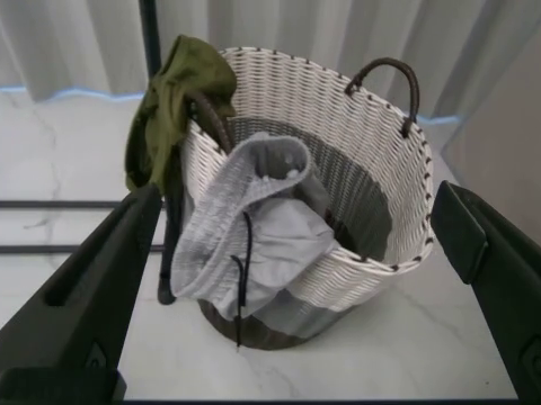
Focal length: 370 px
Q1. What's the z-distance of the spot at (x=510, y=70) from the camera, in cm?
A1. around 104 cm

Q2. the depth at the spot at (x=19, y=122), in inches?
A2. around 45 in

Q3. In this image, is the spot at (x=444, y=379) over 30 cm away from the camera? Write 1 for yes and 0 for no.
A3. 1

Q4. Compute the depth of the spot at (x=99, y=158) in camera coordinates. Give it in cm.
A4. around 107 cm

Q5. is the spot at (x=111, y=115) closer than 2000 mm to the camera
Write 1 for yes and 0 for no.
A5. 1

